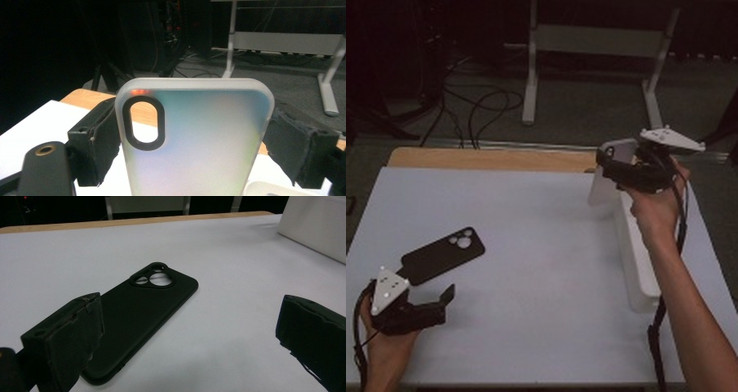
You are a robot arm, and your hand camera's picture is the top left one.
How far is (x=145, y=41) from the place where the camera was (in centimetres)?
147.9

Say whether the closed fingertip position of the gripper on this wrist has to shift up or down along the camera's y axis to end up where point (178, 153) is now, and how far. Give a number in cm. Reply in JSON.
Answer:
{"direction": "down", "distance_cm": 2.0}

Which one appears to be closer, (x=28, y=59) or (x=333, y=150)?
(x=333, y=150)

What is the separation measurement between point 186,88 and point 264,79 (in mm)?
1743

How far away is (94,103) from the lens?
0.54m

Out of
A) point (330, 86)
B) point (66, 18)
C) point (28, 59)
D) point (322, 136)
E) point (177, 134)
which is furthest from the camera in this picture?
point (330, 86)

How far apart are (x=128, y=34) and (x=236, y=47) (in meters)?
0.94

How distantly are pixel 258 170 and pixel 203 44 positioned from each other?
1540 mm

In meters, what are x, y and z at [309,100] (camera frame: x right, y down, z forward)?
(1.037, 0.018, 1.340)

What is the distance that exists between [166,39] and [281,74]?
1.13m

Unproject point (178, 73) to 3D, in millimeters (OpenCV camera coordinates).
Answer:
(58, -255, 1845)

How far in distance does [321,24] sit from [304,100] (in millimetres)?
613

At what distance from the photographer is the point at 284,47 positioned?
1.41 metres

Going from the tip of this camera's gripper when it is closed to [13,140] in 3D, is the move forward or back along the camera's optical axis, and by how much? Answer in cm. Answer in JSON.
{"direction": "forward", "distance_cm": 32.1}

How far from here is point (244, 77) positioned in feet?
5.46

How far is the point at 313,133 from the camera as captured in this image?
63mm

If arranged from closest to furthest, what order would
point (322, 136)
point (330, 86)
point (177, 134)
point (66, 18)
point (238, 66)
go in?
point (322, 136)
point (177, 134)
point (66, 18)
point (330, 86)
point (238, 66)

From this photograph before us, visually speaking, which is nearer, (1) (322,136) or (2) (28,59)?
(1) (322,136)

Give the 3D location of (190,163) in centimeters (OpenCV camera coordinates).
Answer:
(0.9, 3.3, 9.0)

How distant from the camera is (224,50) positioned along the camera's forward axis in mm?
1963

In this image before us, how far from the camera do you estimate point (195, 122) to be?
0.259ft

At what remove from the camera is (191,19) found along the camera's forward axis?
5.760 ft

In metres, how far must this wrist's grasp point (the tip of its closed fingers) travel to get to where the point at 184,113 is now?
0.04

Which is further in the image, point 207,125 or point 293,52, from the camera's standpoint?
point 293,52

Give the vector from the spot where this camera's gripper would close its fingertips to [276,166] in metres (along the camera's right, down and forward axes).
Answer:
(0.176, 0.116, 0.203)

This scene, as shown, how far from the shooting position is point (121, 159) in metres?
0.36

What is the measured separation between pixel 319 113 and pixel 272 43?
62.1cm
